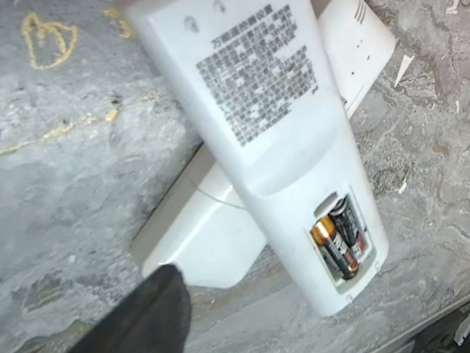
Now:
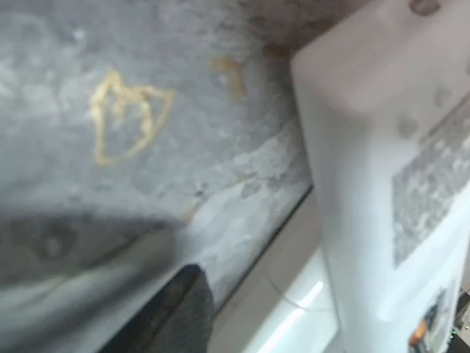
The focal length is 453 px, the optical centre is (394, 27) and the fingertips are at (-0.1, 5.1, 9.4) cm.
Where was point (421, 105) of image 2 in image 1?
[202, 14]
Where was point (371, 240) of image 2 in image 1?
[201, 114]
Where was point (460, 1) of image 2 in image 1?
out of view
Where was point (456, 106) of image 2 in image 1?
[245, 21]
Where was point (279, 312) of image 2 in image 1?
[198, 200]
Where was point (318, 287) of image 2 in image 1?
[227, 187]
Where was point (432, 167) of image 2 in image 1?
[241, 66]
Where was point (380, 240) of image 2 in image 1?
[210, 115]
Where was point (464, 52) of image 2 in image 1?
out of view
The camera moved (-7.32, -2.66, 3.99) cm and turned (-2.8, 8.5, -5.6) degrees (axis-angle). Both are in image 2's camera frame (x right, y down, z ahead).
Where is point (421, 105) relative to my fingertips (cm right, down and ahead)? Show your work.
In image 1: (202, 14)
Lens distortion: small
Without the rotation = (202, 14) rotated by (2.8, -8.5, 5.6) degrees = (119, -34)
Disparity in x = 119 - 421 = -302 px
Pixels from centre = 119 - 394 = -275 px
Depth = (focal length * move right - pixels from centre * move ahead) / disparity = (453 * (-7.32) - (-275) * 3.99) / (-302) = (-3315.96 - (-1097.25)) / (-302) = -2218.71 / (-302) = 7.3 cm
Right of the camera = (x - centre x) * depth / focal length = (421 - 394) * 7.3 / 453 = 0.4 cm
Down from the camera = (y - centre y) * depth / focal length = (105 - 27) * 7.3 / 453 = 1.3 cm
Offset = (right, down, depth) - fingertips = (0.4, 1.3, 7.3) - (-0.1, 5.1, 9.4) = (0.5, -3.8, -2.1) cm
Between the fingers? no
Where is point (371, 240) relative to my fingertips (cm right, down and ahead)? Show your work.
In image 1: (201, 114)
Lens distortion: small
Without the rotation = (201, 114) rotated by (2.8, -8.5, 5.6) degrees = (110, 73)
Disparity in x = 110 - 371 = -261 px
Pixels from centre = 110 - 394 = -284 px
Depth = (focal length * move right - pixels from centre * move ahead) / disparity = (453 * (-7.32) - (-284) * 3.99) / (-261) = (-3315.96 - (-1133.16)) / (-261) = -2182.8 / (-261) = 8.4 cm
Right of the camera: about -0.4 cm
Down from the camera: about 3.7 cm
Offset = (right, down, depth) - fingertips = (-0.4, 3.7, 8.4) - (-0.1, 5.1, 9.4) = (-0.3, -1.4, -1.0) cm
Between the fingers? maybe
